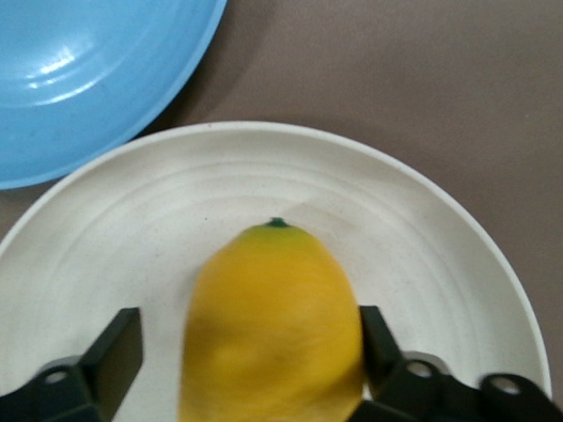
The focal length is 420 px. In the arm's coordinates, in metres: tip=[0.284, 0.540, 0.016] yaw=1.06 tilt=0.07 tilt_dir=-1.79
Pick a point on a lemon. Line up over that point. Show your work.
Lemon: pixel (272, 327)
Spot straight below the gripper: (250, 317)
Error right in the picture ≈ 0.012 m
Error up in the picture ≈ 0.017 m (as if seen from straight overhead; perspective puts the point's pixel below the landing spot)
Picture right, in the arm's axes = (cos(yaw), sin(yaw)) = (cos(1.06), sin(1.06)) = (0.489, 0.872)
Picture up, in the arm's axes = (-sin(yaw), cos(yaw)) = (-0.872, 0.489)
Move = error right · picture right + error up · picture up = 0.012 · (0.489, 0.872) + 0.017 · (-0.872, 0.489) = (-0.009, 0.019) m
Target = tip + move = (0.284, 0.540) + (-0.009, 0.019) = (0.275, 0.559) m
Distance to move = √((-0.009)² + 0.019²) = 0.021 m
Already lined up (within 0.02 m)? 0.021 ≥ 0.02, so no
